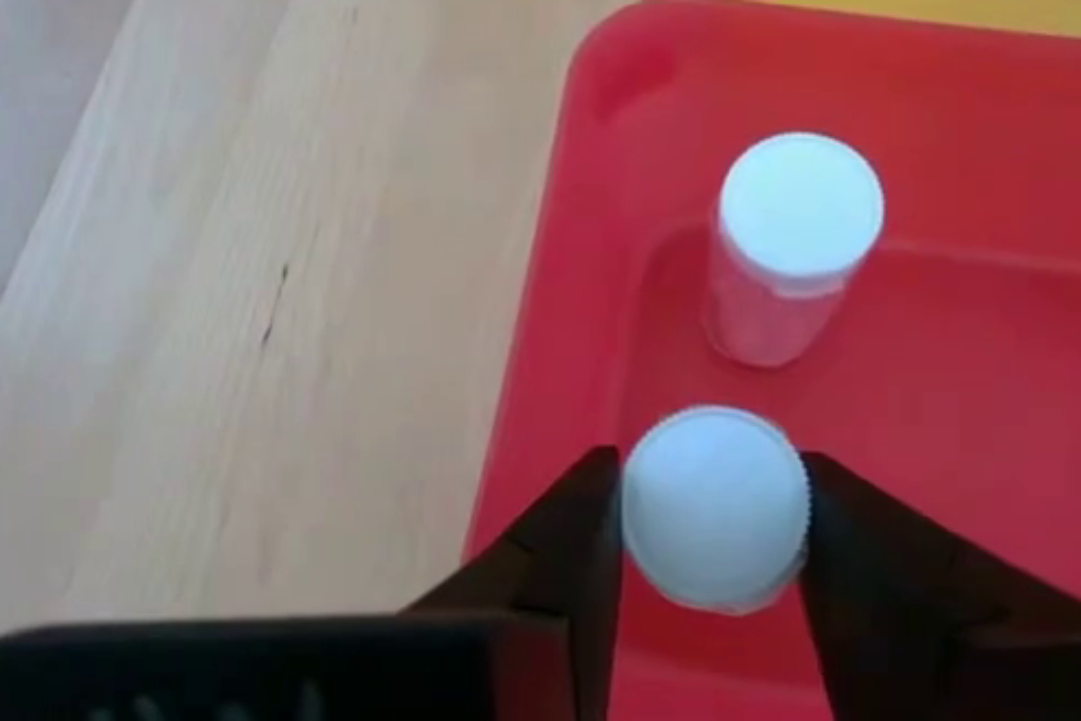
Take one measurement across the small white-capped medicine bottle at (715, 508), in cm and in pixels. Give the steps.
Physical size ≈ 2.7 cm
Endpoints: (715, 405), (715, 612)
Size in the image = 612 - 405 = 207 px
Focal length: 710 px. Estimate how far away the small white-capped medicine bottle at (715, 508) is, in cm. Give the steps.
Depth = focal length × physical size / size in the image = 710 × 2.7 / 207 = 9.3 cm
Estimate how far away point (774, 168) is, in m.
0.12
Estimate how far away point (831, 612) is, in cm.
9.0
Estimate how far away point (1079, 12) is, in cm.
19.7
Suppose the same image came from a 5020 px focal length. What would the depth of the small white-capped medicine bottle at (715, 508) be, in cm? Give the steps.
Depth = focal length × physical size / size in the image = 5020 × 2.7 / 207 = 65.5 cm
